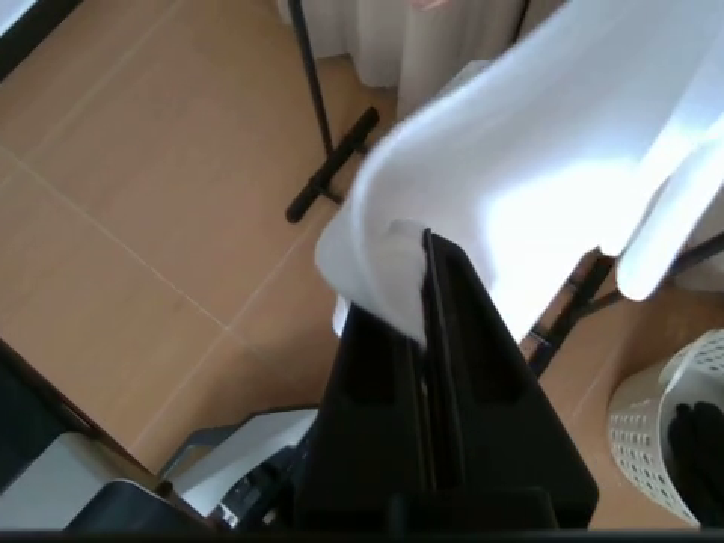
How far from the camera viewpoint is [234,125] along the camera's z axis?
144.6cm

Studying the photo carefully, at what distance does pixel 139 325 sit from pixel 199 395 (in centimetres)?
25.4

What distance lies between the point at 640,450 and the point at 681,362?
0.23m

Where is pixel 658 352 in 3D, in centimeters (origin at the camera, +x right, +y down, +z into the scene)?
(74.3, 20.2, 120.0)

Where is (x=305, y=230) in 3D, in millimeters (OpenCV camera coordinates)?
(-153, -113, 1351)

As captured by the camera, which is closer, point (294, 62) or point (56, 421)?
point (56, 421)

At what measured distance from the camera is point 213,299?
1.32 metres

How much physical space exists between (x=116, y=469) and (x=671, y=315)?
1.31 meters

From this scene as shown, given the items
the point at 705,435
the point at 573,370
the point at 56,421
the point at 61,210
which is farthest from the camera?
the point at 61,210

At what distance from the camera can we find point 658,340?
1.21m

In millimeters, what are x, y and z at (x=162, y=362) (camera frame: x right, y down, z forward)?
(-514, 236, 1278)

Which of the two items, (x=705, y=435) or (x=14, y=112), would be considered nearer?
(x=705, y=435)

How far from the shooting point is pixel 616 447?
3.637 feet

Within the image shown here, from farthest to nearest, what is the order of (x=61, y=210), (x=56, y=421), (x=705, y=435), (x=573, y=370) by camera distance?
1. (x=61, y=210)
2. (x=573, y=370)
3. (x=705, y=435)
4. (x=56, y=421)

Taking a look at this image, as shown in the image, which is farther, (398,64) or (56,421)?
(398,64)

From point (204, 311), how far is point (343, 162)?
0.55m

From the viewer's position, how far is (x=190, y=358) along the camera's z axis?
4.189ft

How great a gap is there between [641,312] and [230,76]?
52.70 inches

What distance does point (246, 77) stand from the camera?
1486 millimetres

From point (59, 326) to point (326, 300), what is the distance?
0.71 m

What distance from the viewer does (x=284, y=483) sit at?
96.4cm

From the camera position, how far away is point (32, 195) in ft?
4.67

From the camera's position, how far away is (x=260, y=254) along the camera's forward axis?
134.1 centimetres
